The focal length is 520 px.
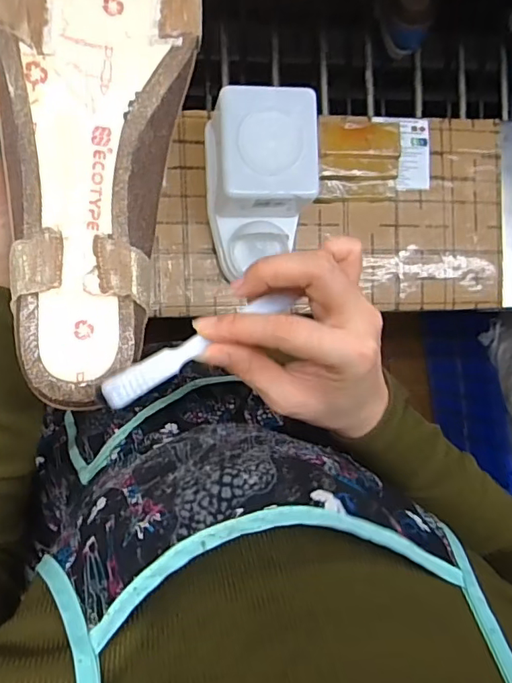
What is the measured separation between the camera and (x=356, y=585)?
22.0 cm

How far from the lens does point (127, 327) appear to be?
0.256 meters

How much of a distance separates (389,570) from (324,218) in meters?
0.469

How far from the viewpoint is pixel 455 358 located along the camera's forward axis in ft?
4.689

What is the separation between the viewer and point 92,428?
1.395 ft

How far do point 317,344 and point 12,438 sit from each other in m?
0.210

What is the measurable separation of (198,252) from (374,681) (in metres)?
0.480

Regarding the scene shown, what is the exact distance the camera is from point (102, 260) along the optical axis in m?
0.249

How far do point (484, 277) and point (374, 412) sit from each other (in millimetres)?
452

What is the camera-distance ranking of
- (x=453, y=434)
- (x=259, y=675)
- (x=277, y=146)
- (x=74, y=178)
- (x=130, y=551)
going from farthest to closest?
(x=453, y=434)
(x=277, y=146)
(x=74, y=178)
(x=130, y=551)
(x=259, y=675)

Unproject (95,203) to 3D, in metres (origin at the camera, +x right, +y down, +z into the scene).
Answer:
(-0.078, -0.067, 0.243)

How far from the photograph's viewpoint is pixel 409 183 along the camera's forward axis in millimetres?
641

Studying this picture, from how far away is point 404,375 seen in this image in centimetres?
145.5

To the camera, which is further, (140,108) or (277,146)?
(277,146)

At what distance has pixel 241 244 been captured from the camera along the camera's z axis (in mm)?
572

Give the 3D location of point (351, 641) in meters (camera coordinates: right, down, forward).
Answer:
(0.035, 0.112, 0.197)

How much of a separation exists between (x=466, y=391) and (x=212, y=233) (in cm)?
102.0

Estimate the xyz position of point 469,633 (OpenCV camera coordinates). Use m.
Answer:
(0.083, 0.115, 0.212)

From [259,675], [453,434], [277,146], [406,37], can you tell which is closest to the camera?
[259,675]

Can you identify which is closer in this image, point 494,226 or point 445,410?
point 494,226

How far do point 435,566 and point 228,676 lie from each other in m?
0.104

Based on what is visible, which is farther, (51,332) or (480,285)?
(480,285)

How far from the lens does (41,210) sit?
0.779ft
